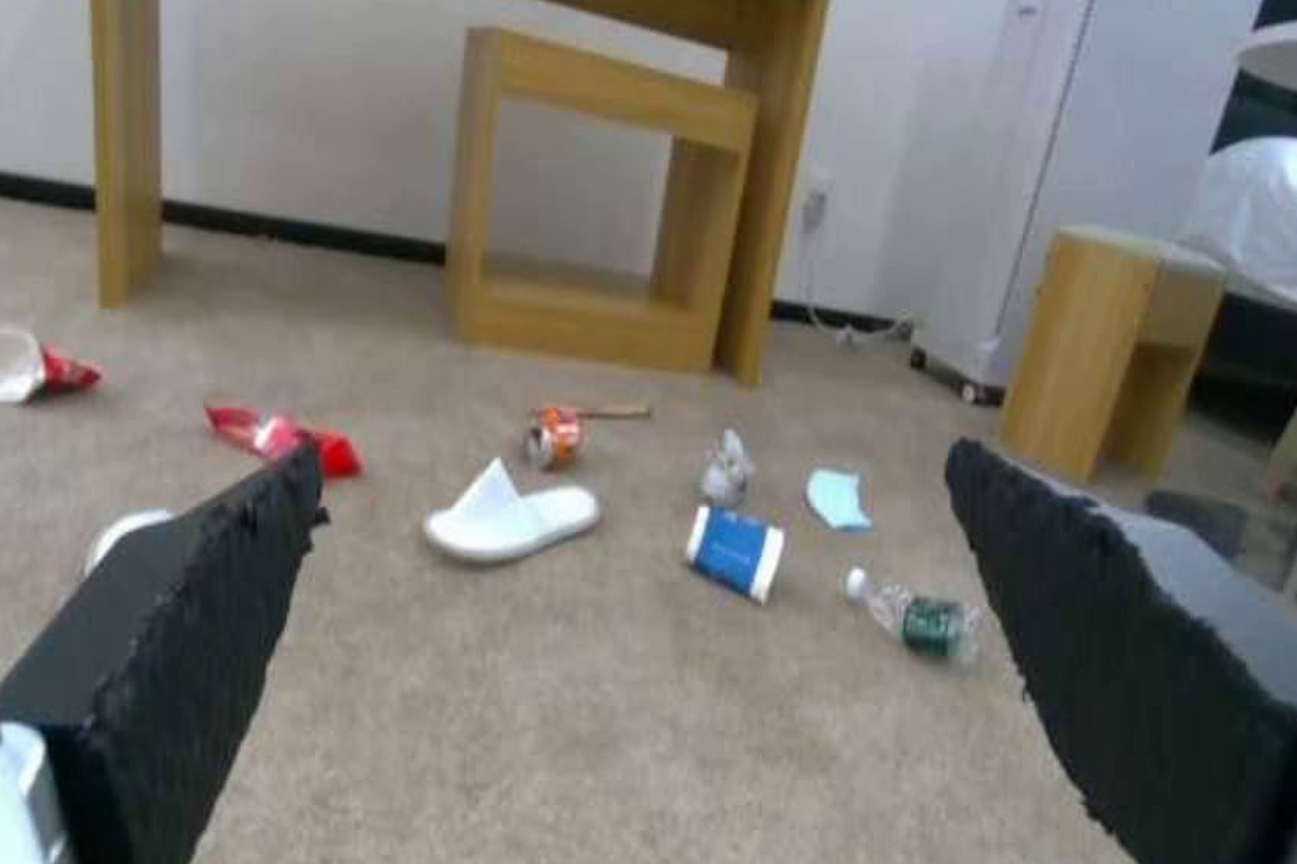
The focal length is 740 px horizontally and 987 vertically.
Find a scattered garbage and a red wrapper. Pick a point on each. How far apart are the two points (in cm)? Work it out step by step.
Scattered garbage: pixel (733, 549), depth ≈ 97.4 cm
Red wrapper: pixel (258, 436), depth ≈ 101.7 cm
Gap across the image ≈ 65.2 cm
Depth gap = 101.7 − 97.4 = 4.3 cm
Total distance = √(gap across the image² + depth gap²) = √(65.2² + 4.3²) = 65.3 cm
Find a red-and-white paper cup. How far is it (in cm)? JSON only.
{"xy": [14, 363], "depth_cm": 99.5}
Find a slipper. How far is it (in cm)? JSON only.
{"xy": [495, 526], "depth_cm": 92.8}
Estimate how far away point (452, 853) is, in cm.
57.8
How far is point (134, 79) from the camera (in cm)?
140.5
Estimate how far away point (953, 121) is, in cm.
242.4
